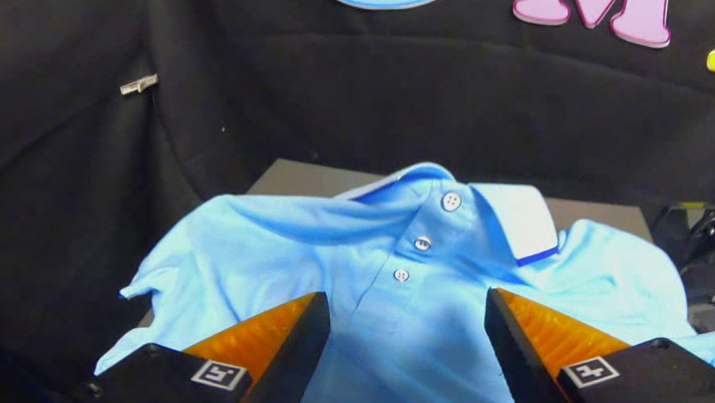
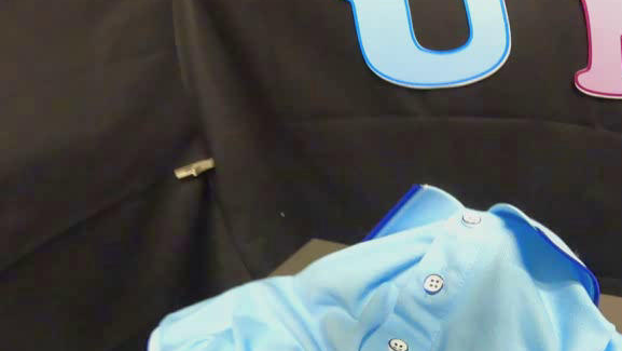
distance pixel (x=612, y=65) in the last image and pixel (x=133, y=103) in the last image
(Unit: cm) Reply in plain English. A string stretched from pixel (x=612, y=65) in the last image to pixel (x=133, y=103) in the last image would measure 99.7 cm.
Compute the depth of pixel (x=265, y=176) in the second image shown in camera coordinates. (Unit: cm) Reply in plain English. The distance between the lens and pixel (x=265, y=176) in the second image shown is 90.1 cm.
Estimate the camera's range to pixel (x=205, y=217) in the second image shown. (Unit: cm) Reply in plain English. The estimated depth of pixel (x=205, y=217) in the second image shown from the camera is 89.2 cm.
